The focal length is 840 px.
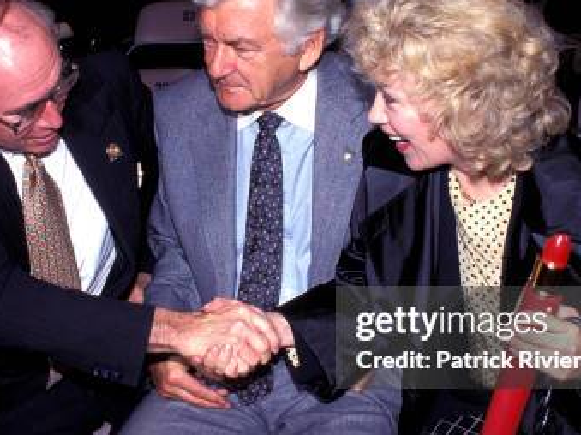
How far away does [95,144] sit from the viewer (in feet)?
6.64

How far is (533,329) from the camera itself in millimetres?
1422

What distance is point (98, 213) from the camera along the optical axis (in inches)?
81.2

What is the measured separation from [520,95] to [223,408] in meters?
0.95

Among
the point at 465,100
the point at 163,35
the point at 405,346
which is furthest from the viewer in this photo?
the point at 163,35

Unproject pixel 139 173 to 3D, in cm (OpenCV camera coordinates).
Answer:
(-41, -12, 224)

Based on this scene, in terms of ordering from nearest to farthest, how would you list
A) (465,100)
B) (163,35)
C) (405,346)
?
1. (465,100)
2. (405,346)
3. (163,35)

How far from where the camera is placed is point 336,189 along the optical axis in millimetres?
2016

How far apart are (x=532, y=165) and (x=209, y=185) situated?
756 millimetres

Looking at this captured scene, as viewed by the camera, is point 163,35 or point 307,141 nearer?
point 307,141

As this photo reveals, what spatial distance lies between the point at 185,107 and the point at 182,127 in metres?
0.06

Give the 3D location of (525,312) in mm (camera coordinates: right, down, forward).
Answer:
(392, 159, 1426)

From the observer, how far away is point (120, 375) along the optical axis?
5.97 feet

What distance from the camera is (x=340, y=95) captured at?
2.08 meters

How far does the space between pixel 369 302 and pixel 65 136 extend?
0.83 metres

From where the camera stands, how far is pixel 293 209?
2059 millimetres

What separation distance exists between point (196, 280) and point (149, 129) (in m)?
0.45

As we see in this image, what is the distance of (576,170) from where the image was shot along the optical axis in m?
1.75

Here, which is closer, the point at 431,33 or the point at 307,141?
the point at 431,33

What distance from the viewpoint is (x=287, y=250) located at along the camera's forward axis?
81.2 inches

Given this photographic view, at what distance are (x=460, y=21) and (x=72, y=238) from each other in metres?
1.04

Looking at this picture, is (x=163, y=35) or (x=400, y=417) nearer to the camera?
(x=400, y=417)

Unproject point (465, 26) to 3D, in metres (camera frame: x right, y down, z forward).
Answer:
(0.35, -0.38, 1.68)
